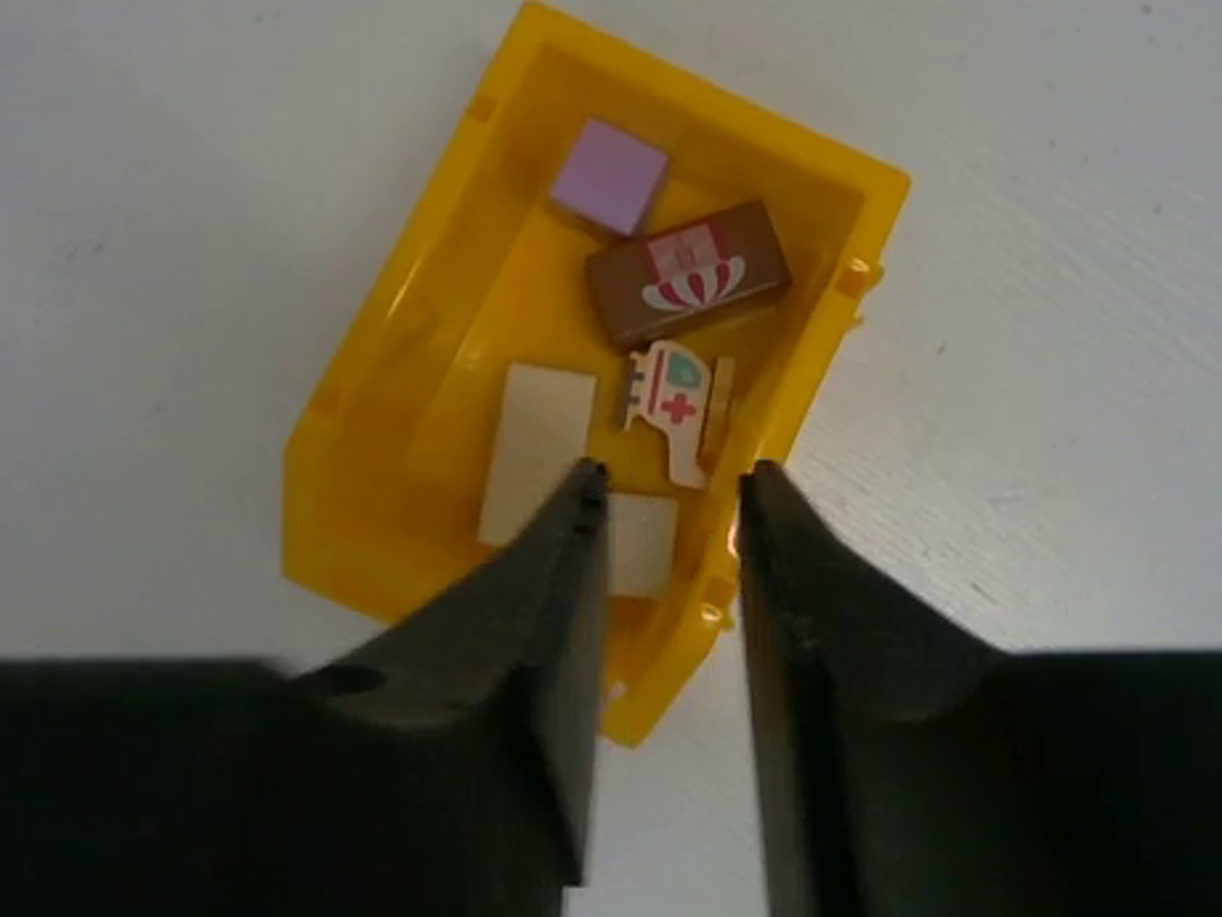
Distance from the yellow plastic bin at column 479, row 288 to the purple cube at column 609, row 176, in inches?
2.2 inches

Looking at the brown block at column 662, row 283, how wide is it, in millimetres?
31 millimetres

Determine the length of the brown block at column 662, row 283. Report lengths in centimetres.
6.0 centimetres

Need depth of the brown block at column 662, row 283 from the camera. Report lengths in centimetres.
32.4 centimetres

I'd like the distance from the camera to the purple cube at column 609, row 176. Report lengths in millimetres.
329 millimetres

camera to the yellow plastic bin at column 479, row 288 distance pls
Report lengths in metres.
0.340 metres

